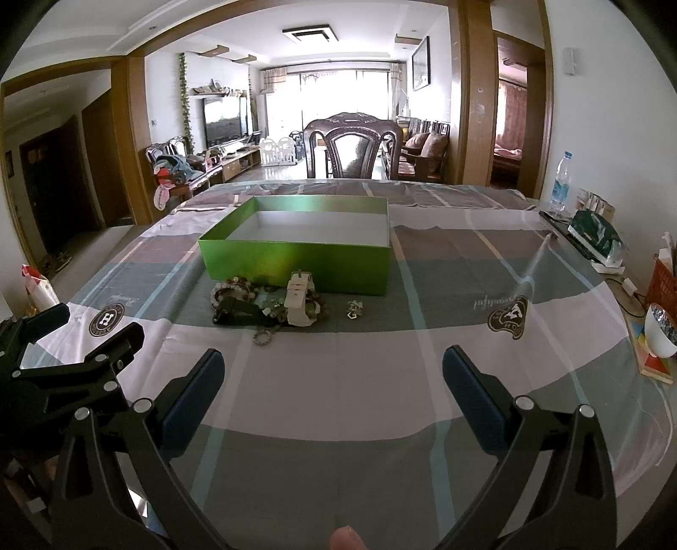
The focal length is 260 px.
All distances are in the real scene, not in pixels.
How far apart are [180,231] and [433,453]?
671 mm

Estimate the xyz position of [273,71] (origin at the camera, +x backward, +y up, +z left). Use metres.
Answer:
(-4.651, 4.802, 1.439)

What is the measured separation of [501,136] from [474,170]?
140.62 inches

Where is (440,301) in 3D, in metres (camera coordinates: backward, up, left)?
(-0.340, -0.037, -0.147)

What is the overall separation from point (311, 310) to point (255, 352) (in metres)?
0.08

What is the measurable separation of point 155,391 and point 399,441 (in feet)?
0.86

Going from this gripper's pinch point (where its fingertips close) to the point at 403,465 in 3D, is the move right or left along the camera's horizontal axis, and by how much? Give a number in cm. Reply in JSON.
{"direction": "right", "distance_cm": 5.7}

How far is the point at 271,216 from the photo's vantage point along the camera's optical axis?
0.52m

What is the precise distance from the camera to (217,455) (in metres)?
0.17

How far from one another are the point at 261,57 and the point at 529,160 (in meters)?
5.41

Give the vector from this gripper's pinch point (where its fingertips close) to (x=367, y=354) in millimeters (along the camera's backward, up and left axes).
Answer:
(-146, -50, -36)

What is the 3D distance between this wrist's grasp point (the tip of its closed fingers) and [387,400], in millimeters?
138

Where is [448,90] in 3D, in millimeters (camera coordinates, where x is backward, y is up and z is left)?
(-2208, 2097, -1296)

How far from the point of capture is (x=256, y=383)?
0.805 feet

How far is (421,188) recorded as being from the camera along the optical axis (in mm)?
767

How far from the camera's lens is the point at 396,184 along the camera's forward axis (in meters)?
0.80

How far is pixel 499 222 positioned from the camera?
54.6 cm

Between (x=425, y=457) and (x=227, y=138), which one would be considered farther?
(x=227, y=138)

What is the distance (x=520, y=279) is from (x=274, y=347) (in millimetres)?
407

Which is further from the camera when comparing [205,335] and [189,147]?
[189,147]

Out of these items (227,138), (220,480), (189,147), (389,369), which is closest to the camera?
(220,480)

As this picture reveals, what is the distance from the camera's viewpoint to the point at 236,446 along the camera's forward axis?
0.18m

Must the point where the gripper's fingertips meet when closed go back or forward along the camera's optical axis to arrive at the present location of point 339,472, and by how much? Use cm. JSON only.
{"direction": "forward", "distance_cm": 4.0}

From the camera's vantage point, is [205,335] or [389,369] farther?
[205,335]

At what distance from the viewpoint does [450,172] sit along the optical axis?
2.26 meters

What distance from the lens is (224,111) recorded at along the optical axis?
3.85 metres

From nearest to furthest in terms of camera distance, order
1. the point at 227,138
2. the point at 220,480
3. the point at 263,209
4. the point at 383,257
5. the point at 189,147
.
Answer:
the point at 220,480, the point at 383,257, the point at 263,209, the point at 189,147, the point at 227,138
